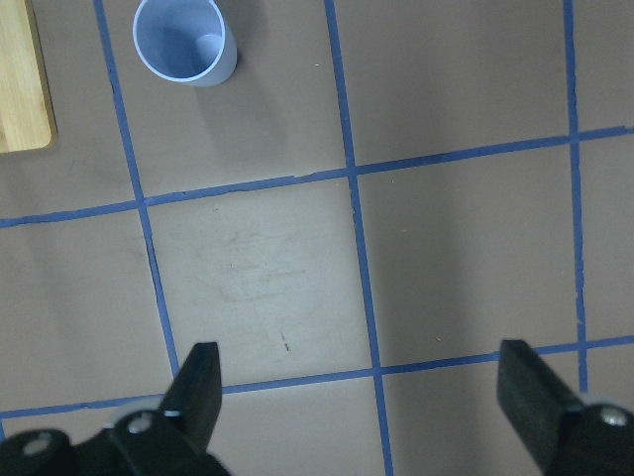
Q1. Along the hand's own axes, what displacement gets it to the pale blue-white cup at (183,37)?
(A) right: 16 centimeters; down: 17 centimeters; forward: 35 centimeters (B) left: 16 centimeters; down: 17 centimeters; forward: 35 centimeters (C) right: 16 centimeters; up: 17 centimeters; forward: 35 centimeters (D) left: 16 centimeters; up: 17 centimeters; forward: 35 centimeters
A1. (D) left: 16 centimeters; up: 17 centimeters; forward: 35 centimeters

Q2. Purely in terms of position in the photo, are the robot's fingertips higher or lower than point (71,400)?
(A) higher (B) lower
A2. (A) higher

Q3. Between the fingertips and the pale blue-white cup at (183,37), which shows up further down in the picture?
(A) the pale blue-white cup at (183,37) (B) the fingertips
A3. (B) the fingertips

